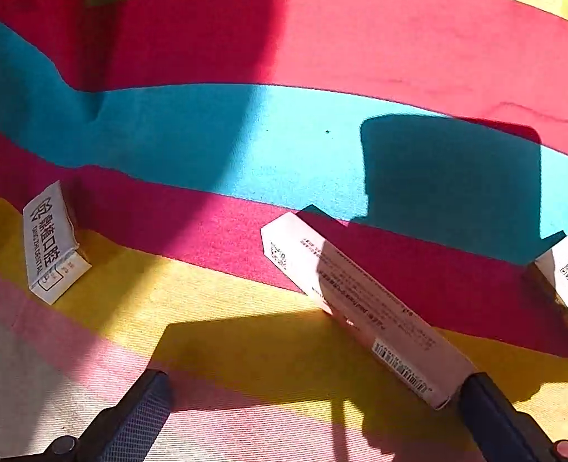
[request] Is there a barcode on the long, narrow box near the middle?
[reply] Yes, it has a barcode printed on it.
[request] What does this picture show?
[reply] Small cardboard boxes lie on a brightly striped cloth, with dark gripper fingers at the bottom and shadows across the scene.
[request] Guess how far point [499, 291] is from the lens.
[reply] 4.4 in
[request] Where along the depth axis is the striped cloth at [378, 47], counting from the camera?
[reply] 4.6 in
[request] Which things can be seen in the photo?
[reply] Small boxes, striped cloth, gripper fingers, shadows
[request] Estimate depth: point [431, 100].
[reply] 4.7 in
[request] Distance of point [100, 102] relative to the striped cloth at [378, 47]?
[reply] 6.1 in
